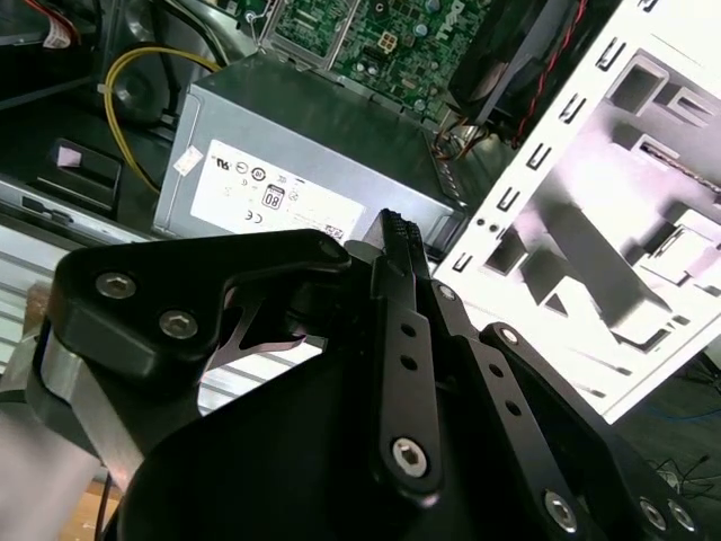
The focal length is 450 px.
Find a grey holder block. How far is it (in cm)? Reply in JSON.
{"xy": [634, 312], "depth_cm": 26.1}
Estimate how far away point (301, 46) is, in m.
0.306
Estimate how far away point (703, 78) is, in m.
0.318
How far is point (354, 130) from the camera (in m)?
0.248
